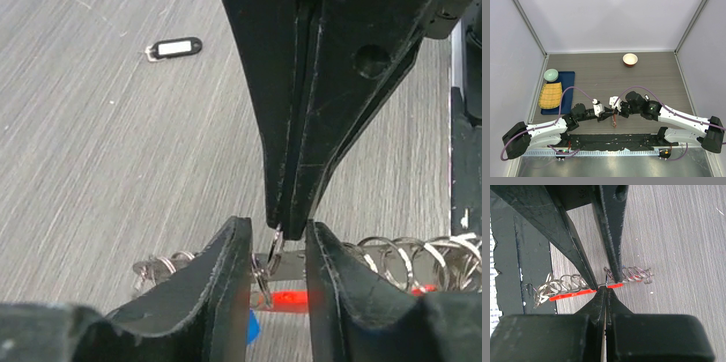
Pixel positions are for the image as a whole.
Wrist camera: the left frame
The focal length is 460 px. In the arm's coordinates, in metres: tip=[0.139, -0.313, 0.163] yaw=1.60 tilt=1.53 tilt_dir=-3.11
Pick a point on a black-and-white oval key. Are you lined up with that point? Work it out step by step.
Black-and-white oval key: at (174, 47)
Where the gripper would land, going straight down: (277, 229)
Error right in the picture ≈ -0.114 m
Error up in the picture ≈ 0.280 m
Picture right, in the arm's axes = (cos(yaw), sin(yaw)) = (cos(1.60), sin(1.60)) = (-0.029, 1.000)
Picture up, in the arm's axes = (-sin(yaw), cos(yaw)) = (-1.000, -0.029)
Move = error right × picture right + error up × picture up = -0.114 × (-0.029, 1.000) + 0.280 × (-1.000, -0.029) = (-0.277, -0.122) m
Target = tip + move = (0.139, -0.313) + (-0.277, -0.122) = (-0.138, -0.435) m
Length of the move = √((-0.277)² + (-0.122)²) = 0.303 m
Lined up (within 0.02 m)? 0.303 ≥ 0.02, so no
